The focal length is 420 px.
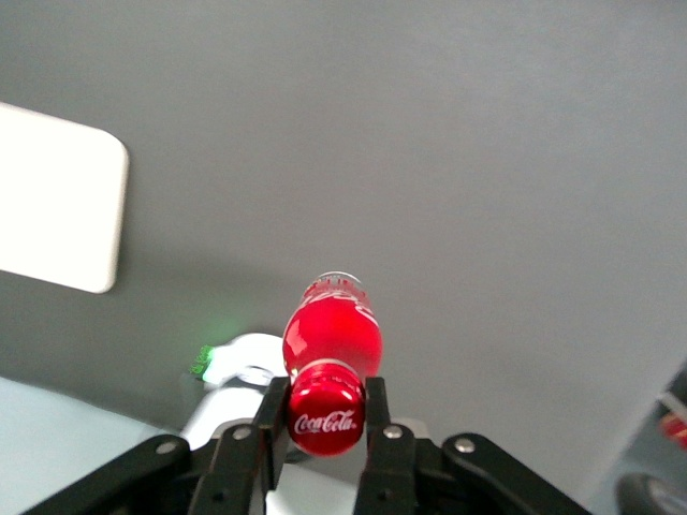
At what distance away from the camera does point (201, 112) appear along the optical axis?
0.624 metres

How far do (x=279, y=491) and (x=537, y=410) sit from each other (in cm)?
48.3

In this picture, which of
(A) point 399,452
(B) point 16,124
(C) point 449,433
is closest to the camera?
(A) point 399,452

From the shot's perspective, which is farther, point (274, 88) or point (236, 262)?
point (236, 262)

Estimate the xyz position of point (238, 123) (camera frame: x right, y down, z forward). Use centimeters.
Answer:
(-16.6, -20.4, 62.7)

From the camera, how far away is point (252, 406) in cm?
57.5

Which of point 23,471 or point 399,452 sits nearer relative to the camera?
point 399,452

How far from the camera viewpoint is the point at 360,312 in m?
0.203

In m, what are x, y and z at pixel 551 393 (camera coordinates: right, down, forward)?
(0.362, 0.242, 0.733)

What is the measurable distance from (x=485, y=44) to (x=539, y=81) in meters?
0.094

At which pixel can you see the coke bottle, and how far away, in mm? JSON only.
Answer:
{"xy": [331, 341], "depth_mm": 182}

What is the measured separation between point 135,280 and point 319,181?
0.362m

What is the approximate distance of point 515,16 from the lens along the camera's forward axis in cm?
56.8

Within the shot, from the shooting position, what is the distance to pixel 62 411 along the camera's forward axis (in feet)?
2.478

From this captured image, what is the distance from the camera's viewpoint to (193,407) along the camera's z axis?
772mm

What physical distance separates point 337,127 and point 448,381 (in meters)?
0.474

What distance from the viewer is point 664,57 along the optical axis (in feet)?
1.883

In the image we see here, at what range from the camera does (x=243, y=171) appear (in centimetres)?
64.7

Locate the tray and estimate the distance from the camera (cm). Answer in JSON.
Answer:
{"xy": [54, 205], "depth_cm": 67.2}
